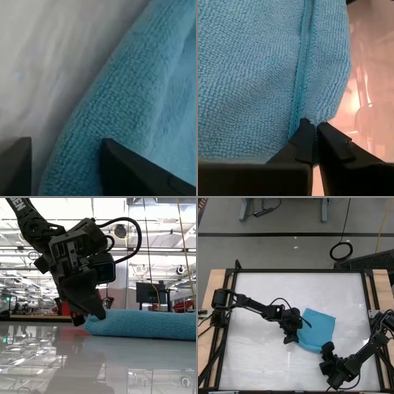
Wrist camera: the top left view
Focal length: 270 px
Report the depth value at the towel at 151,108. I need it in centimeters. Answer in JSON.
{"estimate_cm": 12.6}
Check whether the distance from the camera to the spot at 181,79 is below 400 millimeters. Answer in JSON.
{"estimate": true}
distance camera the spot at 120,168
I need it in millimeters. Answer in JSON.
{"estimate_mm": 86}
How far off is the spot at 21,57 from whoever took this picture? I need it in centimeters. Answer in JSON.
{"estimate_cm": 10.6}
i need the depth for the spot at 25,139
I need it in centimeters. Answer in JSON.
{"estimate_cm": 9.7}
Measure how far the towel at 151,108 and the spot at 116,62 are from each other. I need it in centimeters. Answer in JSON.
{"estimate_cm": 2.5}
